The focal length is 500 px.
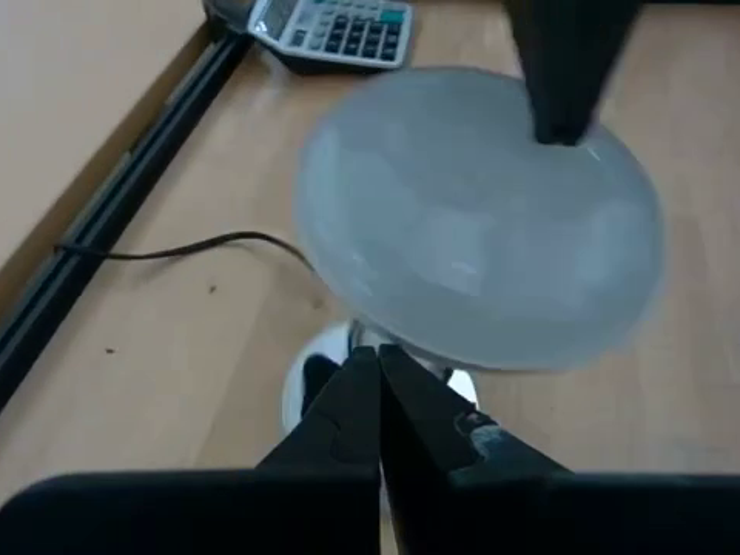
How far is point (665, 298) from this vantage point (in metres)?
0.301

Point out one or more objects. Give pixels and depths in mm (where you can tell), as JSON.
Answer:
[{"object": "dome", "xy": [483, 232], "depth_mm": 113}, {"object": "thin black cord", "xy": [191, 247]}]

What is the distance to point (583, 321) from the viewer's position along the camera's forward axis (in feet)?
0.349

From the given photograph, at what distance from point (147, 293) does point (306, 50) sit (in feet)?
0.870

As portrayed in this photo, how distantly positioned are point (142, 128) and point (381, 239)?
41.5 centimetres

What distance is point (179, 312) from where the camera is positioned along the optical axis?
0.307 metres

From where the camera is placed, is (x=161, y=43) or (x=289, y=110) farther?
(x=161, y=43)

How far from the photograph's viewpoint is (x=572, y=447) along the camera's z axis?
0.251 meters

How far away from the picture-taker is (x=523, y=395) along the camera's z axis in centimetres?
26.7

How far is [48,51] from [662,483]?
66.2 cm

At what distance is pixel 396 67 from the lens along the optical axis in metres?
0.443

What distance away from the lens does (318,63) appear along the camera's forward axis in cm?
44.9

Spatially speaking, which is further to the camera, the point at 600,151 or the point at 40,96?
the point at 40,96

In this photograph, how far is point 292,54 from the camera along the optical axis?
1.458 ft

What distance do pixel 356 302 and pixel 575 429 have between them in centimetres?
19.5

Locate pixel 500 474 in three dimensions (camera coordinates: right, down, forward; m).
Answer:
(0.015, 0.023, 0.058)

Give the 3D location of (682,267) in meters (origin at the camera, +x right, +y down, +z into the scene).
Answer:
(0.187, -0.006, 0.313)

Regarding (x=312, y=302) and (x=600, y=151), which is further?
(x=312, y=302)
